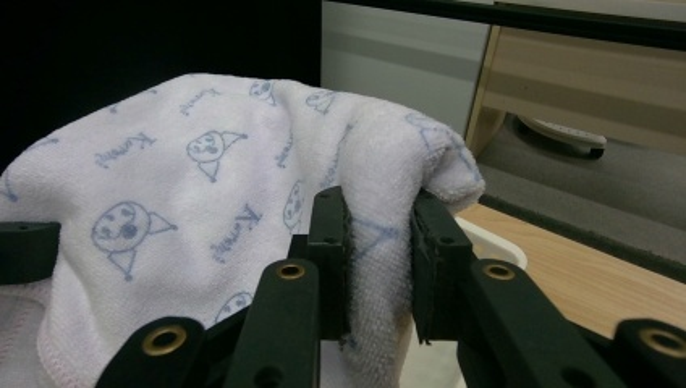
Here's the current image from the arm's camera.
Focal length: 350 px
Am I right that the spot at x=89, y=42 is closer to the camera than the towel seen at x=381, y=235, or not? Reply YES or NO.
NO
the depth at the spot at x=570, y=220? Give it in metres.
1.28 metres
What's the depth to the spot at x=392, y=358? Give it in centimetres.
9 centimetres
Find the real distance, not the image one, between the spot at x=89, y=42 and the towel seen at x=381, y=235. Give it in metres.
0.87 metres
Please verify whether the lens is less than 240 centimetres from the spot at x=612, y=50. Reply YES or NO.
YES
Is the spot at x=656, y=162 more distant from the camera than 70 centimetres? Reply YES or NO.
YES
